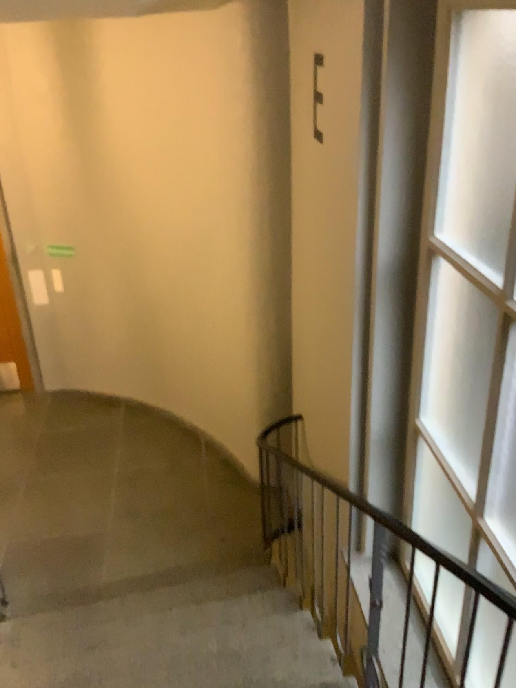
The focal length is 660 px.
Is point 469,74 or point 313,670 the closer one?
point 469,74

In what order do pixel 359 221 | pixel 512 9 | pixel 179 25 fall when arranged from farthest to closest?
pixel 179 25
pixel 359 221
pixel 512 9

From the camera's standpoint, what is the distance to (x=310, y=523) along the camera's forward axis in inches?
116

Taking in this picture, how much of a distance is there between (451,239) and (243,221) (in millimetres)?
1898

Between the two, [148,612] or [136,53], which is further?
[136,53]

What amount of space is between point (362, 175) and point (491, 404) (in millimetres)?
1022

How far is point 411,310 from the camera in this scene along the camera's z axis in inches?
108

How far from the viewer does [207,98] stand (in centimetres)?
423

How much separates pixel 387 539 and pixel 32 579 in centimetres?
299

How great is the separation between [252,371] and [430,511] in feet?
6.74

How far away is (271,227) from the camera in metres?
4.25

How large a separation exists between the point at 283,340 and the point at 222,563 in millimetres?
1515

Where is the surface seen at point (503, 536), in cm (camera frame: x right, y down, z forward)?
(83, 65, 223)

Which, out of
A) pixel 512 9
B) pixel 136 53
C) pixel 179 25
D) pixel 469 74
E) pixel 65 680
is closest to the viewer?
pixel 512 9

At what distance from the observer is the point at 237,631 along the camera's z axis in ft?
10.6

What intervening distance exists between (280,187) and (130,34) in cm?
168

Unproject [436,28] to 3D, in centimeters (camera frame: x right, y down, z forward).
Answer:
(63, -111, 227)

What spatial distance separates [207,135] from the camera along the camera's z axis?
14.3ft

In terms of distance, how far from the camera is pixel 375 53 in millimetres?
2359

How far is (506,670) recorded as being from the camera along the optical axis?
2.02m

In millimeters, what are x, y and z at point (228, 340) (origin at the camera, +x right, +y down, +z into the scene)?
(-222, -27, 4926)

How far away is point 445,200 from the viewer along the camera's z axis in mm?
2571

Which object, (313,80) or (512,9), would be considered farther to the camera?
(313,80)
